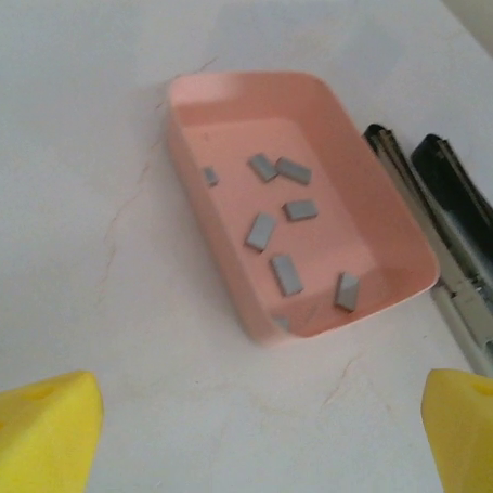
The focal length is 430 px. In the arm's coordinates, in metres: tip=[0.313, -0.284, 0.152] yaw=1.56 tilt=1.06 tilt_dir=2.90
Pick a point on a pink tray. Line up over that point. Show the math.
Pink tray: at (229, 117)
Spot straight below the gripper: (153, 452)
Gap right in the picture ≈ 0.026 m
Gap up in the picture ≈ 0.221 m
Picture right, in the arm's axes = (cos(yaw), sin(yaw)) = (cos(1.56), sin(1.56)) = (0.011, 1.000)
Picture up, in the arm's axes = (-sin(yaw), cos(yaw)) = (-1.000, 0.011)
Move = gap right × picture right + gap up × picture up = 0.026 × (0.011, 1.000) + 0.221 × (-1.000, 0.011) = (-0.221, 0.028) m
Target = tip + move = (0.313, -0.284) + (-0.221, 0.028) = (0.092, -0.256) m
Length of the move = √((-0.221)² + 0.028²) = 0.223 m
Lined up before the move (within 0.02 m)? 0.223 ≥ 0.02, so no
